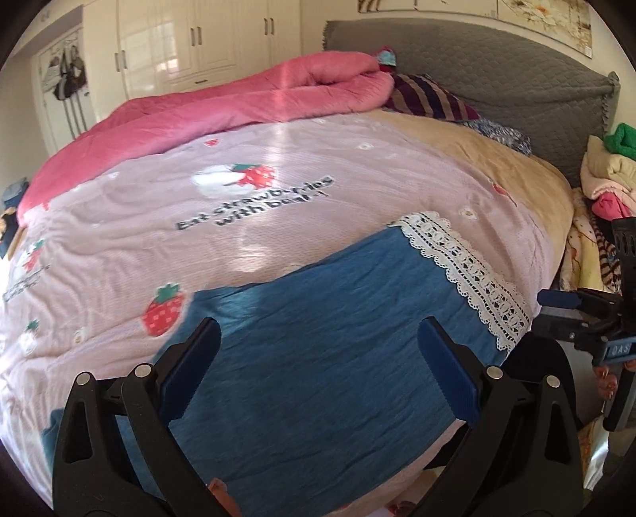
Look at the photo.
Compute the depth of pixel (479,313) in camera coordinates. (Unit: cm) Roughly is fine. Roughly 20 centimeters
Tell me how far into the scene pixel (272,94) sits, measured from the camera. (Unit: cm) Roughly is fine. Roughly 64 centimeters
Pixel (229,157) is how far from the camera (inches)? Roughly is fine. Roughly 18 inches
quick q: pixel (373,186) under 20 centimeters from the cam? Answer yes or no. No
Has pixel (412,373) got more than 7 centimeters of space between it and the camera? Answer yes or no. Yes
